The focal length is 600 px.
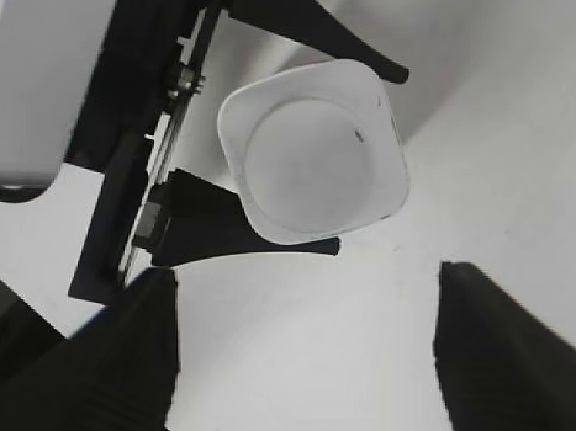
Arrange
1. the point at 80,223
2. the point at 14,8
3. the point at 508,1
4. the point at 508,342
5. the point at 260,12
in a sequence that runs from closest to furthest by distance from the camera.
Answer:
the point at 508,342, the point at 14,8, the point at 260,12, the point at 508,1, the point at 80,223

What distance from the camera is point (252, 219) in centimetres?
20.5

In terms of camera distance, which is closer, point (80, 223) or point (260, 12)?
point (260, 12)

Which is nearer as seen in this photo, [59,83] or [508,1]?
[59,83]

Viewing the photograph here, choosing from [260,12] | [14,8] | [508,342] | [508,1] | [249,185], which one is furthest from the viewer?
[508,1]

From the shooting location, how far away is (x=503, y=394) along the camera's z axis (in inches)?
3.44

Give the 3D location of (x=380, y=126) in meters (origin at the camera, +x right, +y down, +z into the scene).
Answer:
(0.030, -0.029, 0.192)

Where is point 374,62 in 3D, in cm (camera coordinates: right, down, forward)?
(3.1, -5.5, 21.2)

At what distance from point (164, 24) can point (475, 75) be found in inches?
6.10

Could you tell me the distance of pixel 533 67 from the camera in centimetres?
27.3

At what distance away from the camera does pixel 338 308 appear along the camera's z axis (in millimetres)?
309

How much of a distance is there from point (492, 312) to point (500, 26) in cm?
21.3

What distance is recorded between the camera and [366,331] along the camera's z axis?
31.0 cm

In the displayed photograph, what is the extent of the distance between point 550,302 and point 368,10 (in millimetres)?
166

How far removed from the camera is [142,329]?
99 mm

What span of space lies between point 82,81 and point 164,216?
0.09 m

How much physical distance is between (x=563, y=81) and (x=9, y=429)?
26.9cm

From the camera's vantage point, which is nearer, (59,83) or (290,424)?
(59,83)

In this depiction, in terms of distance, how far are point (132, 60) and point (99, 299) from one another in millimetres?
94

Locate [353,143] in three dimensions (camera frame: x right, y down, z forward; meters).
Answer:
(0.018, -0.020, 0.169)

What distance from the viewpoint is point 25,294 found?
1.079 ft

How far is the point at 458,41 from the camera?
10.81 inches

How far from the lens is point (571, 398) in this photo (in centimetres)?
7.4
